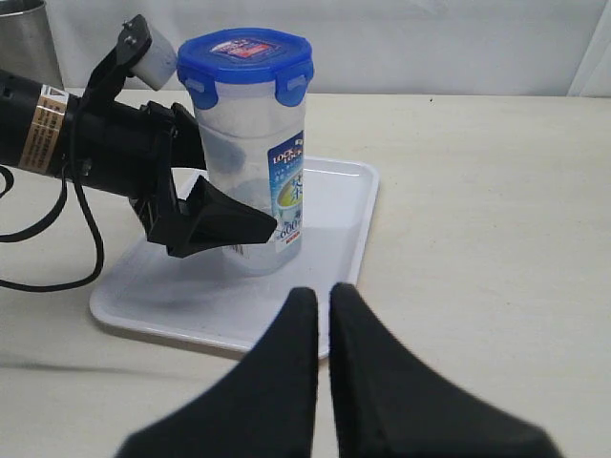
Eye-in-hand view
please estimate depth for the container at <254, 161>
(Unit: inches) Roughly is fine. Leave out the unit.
12
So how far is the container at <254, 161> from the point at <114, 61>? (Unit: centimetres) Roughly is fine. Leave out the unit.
10
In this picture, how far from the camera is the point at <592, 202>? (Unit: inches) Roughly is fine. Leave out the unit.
19
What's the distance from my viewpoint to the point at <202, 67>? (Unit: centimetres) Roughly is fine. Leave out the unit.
27
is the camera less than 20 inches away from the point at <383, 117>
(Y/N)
N
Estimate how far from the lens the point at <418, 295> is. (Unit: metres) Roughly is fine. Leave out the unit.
0.38
